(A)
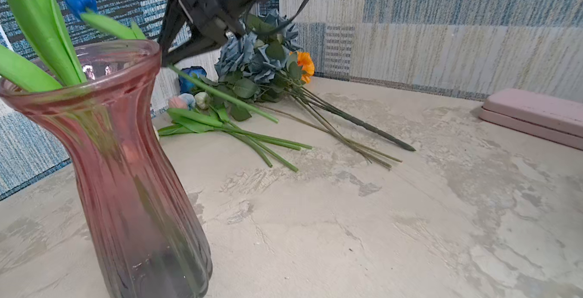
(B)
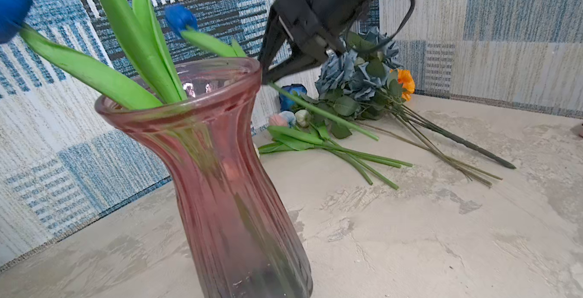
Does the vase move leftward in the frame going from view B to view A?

Yes

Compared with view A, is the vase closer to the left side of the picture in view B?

No

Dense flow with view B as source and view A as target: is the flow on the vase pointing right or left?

Left

